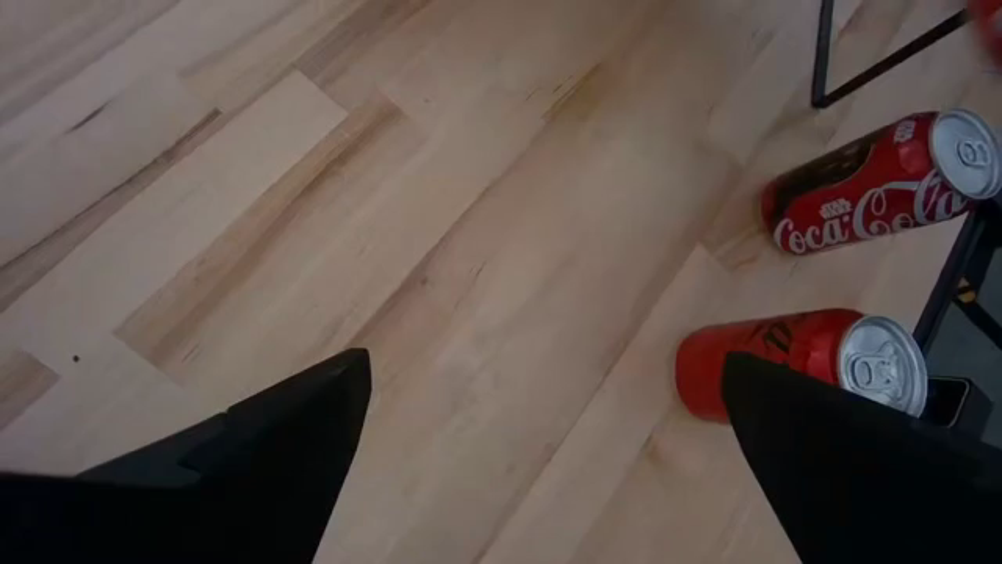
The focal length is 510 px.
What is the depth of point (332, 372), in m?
0.091
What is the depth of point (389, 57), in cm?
32.5
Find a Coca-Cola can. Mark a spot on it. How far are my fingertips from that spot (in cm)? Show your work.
Where the fingertips would meet: at (551, 375), depth ≈ 11.0 cm
Coca-Cola can: at (896, 182), depth ≈ 28.6 cm
Ahead = object depth - fingertip depth = 28.6 - 11.0 = 17.6 cm
Right of the fingertips ≈ 21.3 cm
Down from the fingertips ≈ -7.8 cm
Distance = √(ahead² + right² + down²) = √(17.6² + 21.3² + (-7.8)²) = 28.7 cm
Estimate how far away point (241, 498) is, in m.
0.064
